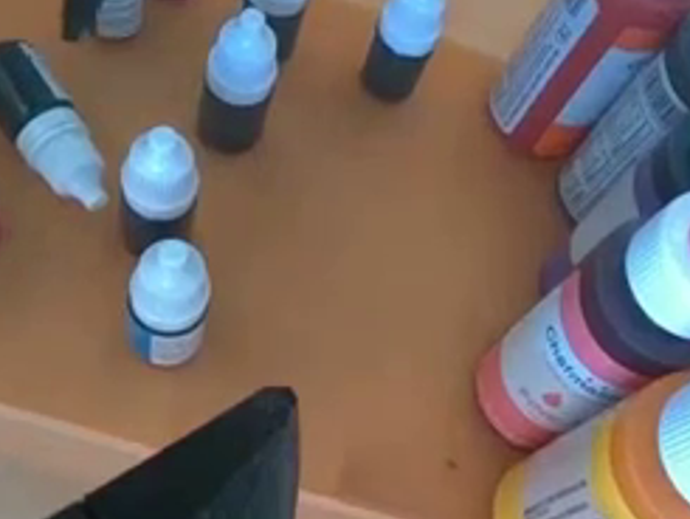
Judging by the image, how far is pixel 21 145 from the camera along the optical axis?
24.0 cm

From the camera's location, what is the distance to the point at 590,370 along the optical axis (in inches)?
7.83

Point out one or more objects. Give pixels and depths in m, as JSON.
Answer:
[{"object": "orange tray", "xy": [409, 424], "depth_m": 0.244}]

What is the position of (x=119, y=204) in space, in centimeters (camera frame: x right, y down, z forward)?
(-6.0, -1.5, 25.3)

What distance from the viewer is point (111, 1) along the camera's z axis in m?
0.26

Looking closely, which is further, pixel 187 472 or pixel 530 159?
pixel 530 159

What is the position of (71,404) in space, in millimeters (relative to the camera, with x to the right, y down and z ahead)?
(-66, 35, 228)

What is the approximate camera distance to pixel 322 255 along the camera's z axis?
260mm

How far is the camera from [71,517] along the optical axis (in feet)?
0.25

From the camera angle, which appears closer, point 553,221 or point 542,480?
point 542,480

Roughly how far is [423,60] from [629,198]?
0.08 meters

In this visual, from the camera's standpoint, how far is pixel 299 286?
0.26 meters

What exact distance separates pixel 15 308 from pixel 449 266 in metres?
0.12

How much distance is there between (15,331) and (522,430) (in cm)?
13.0

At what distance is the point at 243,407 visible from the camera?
0.10m

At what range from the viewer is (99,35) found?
10.83 inches

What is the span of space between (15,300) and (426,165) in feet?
0.40

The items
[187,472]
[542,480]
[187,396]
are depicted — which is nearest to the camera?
[187,472]
